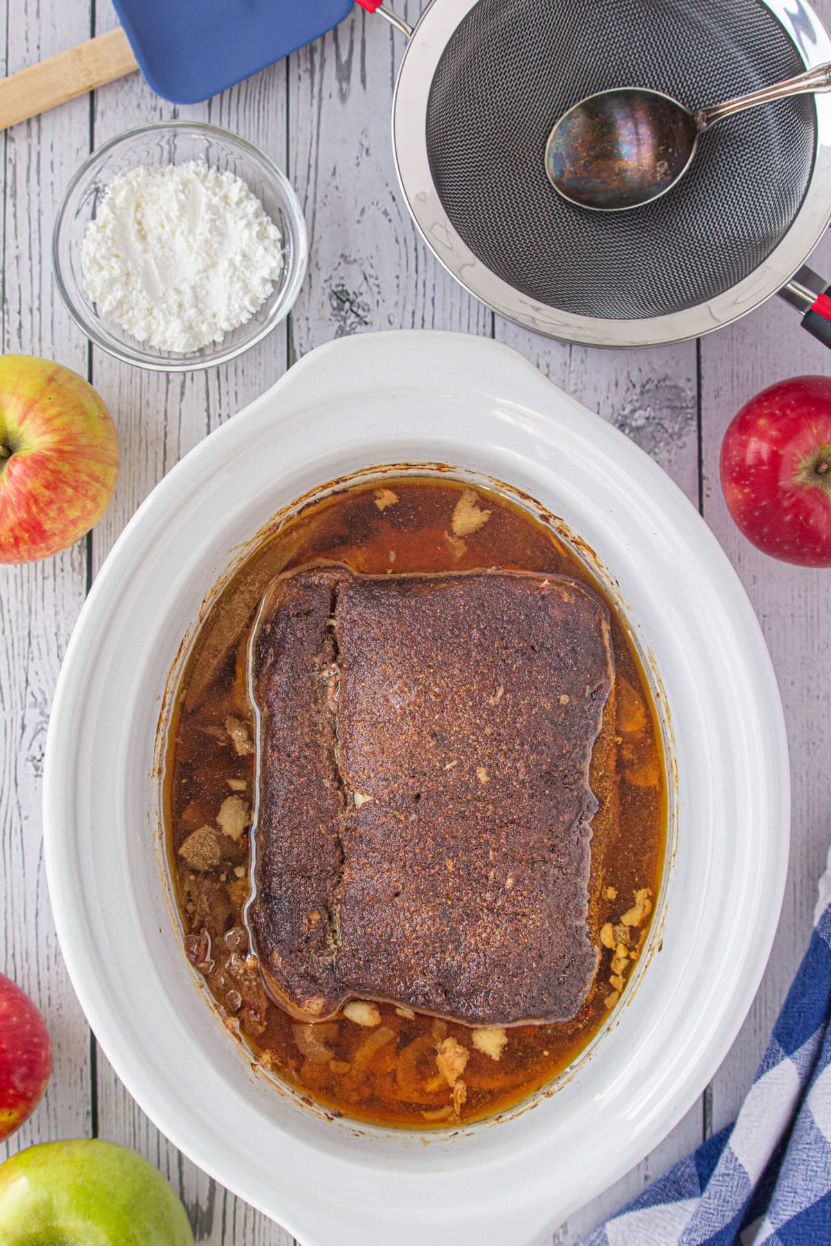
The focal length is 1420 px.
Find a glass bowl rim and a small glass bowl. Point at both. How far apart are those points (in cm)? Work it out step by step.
Glass bowl rim: at (293, 236), depth ≈ 55.5 cm
Small glass bowl: at (177, 154), depth ≈ 56.1 cm
Gap in the image plane ≈ 5.8 cm
Depth gap = 56.1 − 55.5 = 0.6 cm
Straight-line distance = √(gap in the image plane² + depth gap²) = √(5.8² + 0.6²) = 5.8 cm
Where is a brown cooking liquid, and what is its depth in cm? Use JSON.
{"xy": [221, 769], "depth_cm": 54.9}
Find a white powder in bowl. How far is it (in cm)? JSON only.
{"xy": [181, 255], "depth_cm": 54.6}
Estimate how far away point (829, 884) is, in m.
0.560
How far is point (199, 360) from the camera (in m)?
0.555
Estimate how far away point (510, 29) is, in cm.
51.6
